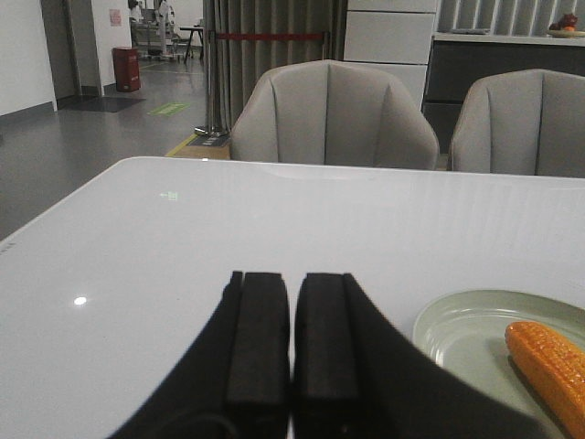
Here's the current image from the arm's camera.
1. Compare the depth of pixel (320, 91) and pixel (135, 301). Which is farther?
Pixel (320, 91).
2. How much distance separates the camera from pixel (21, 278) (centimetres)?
47.4 cm.
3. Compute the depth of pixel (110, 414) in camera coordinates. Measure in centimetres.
31.8 cm.
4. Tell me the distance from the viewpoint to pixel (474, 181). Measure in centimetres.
81.3 cm.
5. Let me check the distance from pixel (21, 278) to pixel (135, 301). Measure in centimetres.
13.5 cm.
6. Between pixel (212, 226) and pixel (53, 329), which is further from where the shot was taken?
Pixel (212, 226).
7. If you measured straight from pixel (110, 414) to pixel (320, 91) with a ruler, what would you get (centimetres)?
93.4 cm.
